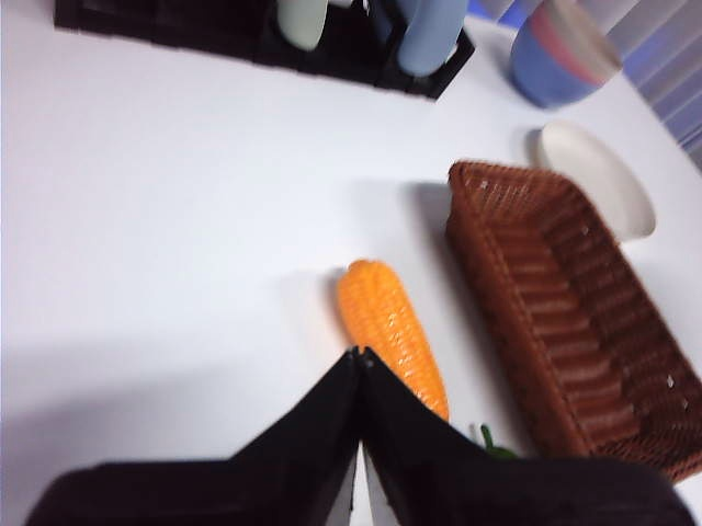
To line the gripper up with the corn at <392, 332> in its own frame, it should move 2.0 cm to the right and 8.5 cm down.
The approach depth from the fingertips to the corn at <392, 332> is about 18.4 cm.
